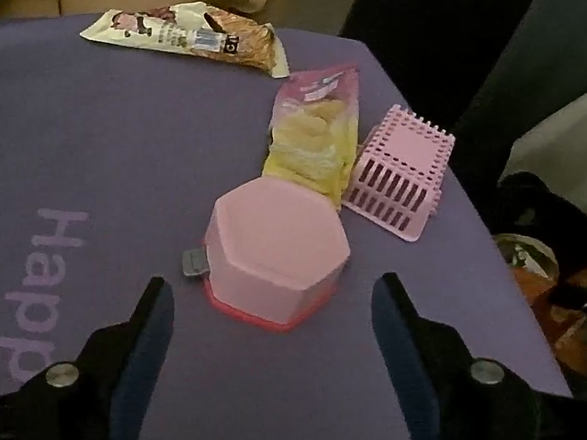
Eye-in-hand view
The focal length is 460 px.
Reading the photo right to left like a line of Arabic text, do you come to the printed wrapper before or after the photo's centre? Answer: After
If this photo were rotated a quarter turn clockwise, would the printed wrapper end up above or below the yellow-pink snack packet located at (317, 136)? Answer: Above
